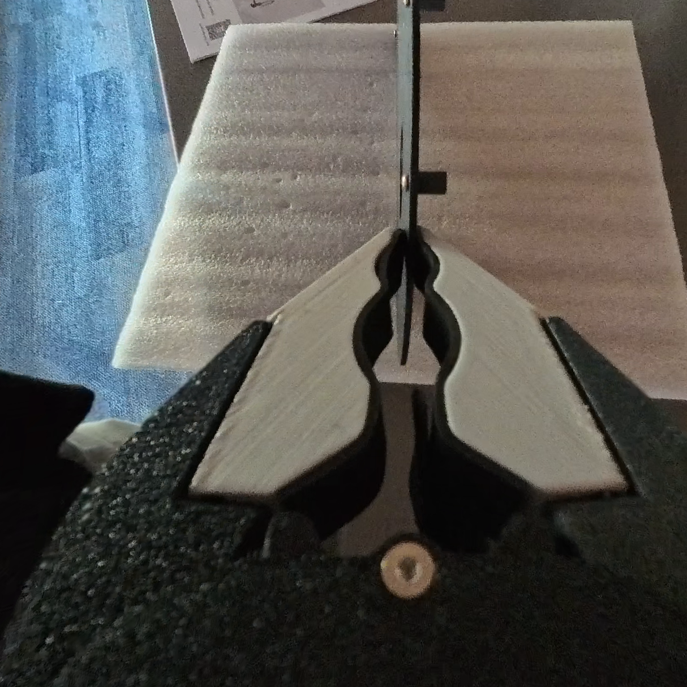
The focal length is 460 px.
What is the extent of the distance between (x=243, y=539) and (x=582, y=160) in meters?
0.286

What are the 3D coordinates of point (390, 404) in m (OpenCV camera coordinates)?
(0.027, 0.029, 0.238)

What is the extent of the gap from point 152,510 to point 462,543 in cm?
17.7

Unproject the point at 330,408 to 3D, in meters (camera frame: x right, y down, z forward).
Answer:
(-0.001, 0.010, 0.079)

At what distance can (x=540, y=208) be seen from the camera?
250 mm

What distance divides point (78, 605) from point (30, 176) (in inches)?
89.77

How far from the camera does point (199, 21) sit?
370 millimetres

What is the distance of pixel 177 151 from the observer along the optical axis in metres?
0.328

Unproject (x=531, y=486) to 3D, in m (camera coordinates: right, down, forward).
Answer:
(0.027, 0.020, 0.064)

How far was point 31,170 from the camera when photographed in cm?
191.1

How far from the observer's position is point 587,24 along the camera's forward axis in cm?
28.6

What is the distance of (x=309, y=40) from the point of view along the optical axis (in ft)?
1.088

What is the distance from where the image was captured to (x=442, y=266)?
0.355 feet

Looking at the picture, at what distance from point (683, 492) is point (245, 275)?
0.247m

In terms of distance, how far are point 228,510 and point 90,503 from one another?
0.020 meters

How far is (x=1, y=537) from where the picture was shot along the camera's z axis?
0.271 m

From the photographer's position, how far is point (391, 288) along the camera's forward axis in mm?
120
